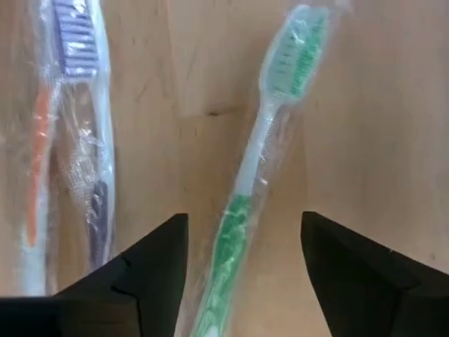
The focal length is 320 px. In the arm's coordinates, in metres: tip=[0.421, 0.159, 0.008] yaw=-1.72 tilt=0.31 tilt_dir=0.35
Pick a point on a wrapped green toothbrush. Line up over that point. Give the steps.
Wrapped green toothbrush: pixel (251, 187)
Where the gripper would land: (253, 220)
Error right in the picture ≈ -0.001 m
Error up in the picture ≈ 0.012 m
Picture right, in the arm's axes = (cos(yaw), sin(yaw)) = (cos(-1.72), sin(-1.72)) = (-0.149, -0.989)
Picture up, in the arm's axes = (-sin(yaw), cos(yaw)) = (0.989, -0.149)
Move = error right · picture right + error up · picture up = -0.001 · (-0.149, -0.989) + 0.012 · (0.989, -0.149) = (0.012, -0.001) m
New position = tip + move = (0.421, 0.159) + (0.012, -0.001) = (0.433, 0.158) m
Length of the move = √(0.012² + (-0.001)²) = 0.012 m
Lined up before the move (within 0.02 m)? 0.012 < 0.02, so yes
